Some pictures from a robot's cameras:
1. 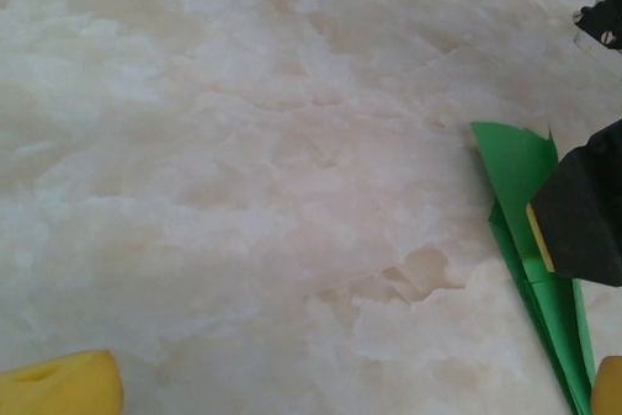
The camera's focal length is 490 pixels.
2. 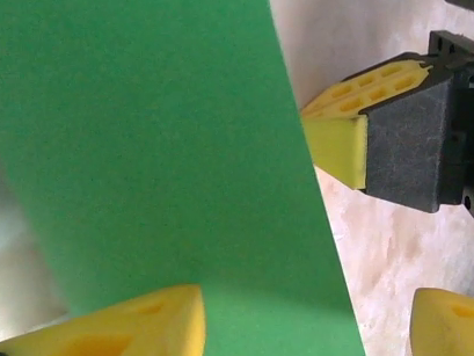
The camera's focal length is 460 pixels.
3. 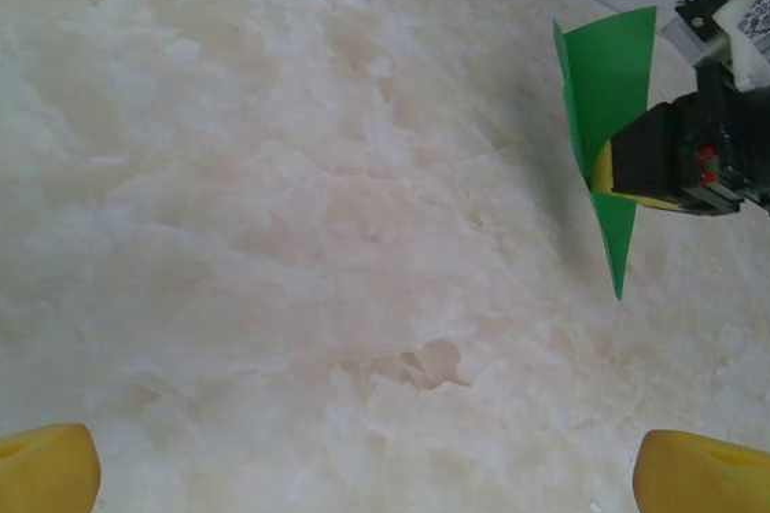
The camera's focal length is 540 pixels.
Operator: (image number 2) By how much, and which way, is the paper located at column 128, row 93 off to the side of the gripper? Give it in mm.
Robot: Roughly 34 millimeters to the left for the paper located at column 128, row 93.
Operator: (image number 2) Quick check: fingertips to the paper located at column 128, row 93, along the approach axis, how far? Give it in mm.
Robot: That'd be 13 millimeters.
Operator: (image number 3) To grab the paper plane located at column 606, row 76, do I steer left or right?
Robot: Should be right.
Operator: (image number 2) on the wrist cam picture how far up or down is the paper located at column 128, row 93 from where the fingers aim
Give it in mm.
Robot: Move 42 millimeters up.
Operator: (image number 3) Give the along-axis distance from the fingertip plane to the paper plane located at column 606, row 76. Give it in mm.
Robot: That'd be 315 millimeters.
